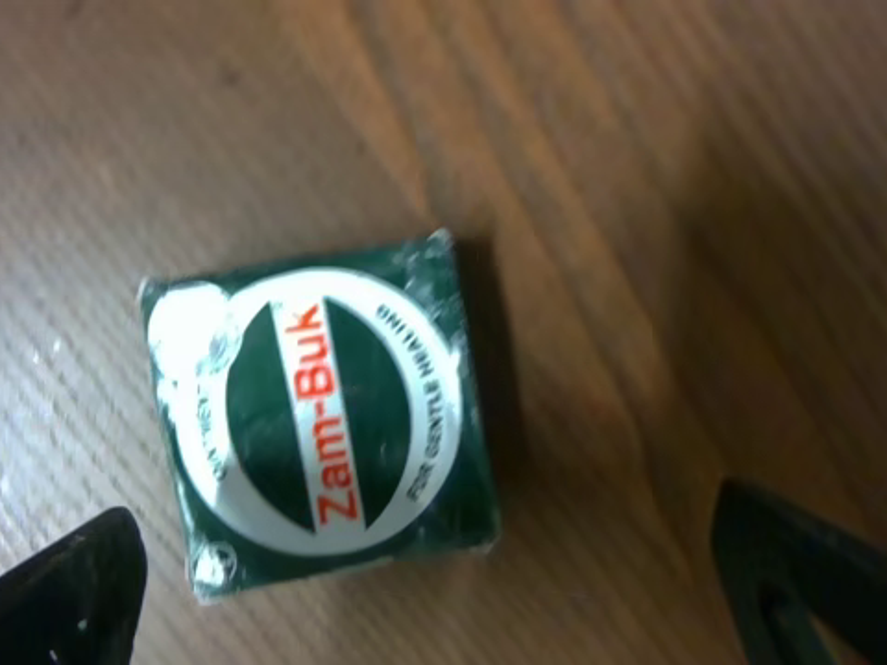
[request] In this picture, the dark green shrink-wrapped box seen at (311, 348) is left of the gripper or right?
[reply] To bring the tool in line with the dark green shrink-wrapped box seen at (311, 348), nudge it left.
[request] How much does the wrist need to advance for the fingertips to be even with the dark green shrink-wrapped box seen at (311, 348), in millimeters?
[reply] Counting only the direction the gripper points, the dark green shrink-wrapped box seen at (311, 348) is ahead of the jaw tips by 33 millimeters.
